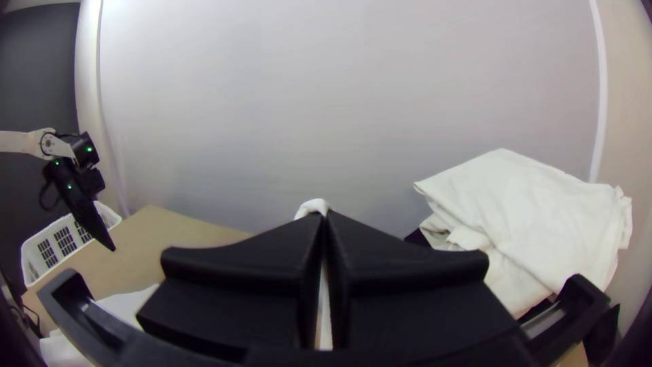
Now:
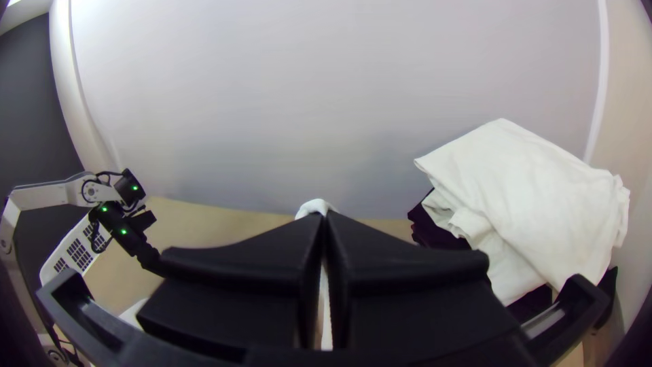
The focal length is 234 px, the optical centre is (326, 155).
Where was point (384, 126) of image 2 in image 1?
[387, 155]
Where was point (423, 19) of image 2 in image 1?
[429, 53]
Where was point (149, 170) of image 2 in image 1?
[149, 177]
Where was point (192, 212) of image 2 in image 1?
[187, 223]
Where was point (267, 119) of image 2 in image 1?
[275, 139]
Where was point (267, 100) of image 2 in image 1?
[277, 120]
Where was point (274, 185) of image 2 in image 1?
[272, 207]
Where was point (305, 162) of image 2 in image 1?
[306, 186]
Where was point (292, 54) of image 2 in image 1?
[305, 78]
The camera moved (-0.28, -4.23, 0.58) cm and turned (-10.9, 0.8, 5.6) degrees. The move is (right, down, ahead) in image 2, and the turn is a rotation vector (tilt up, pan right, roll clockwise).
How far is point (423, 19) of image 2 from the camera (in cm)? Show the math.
Match in image 1: (429, 53)
Lens distortion: too large to triangulate
Depth ≈ 33.7 cm
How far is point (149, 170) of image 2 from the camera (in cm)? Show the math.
Match in image 1: (149, 177)
Lens distortion: too large to triangulate
Depth ≈ 70.8 cm
